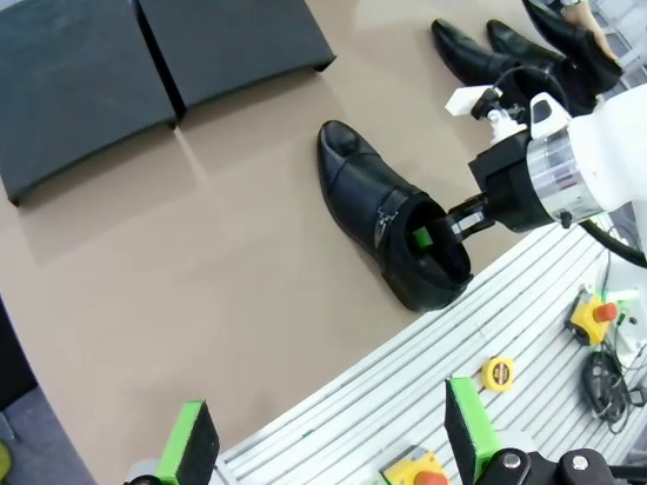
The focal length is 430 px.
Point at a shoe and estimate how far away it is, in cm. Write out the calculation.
Position in the image: (374, 206)
Edges: (355, 240), (418, 188)
Size in the image = sqrt((418 - 355)^2 + (240 - 188)^2) = 82 px
Real size: about 9.7 cm
Depth = focal length * real size / size in the image = 430 * 9.7 / 82 = 50.9 cm
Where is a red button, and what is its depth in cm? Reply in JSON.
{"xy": [432, 484], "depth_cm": 53.5}
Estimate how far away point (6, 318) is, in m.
0.767
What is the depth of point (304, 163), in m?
0.540
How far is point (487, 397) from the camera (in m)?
0.696
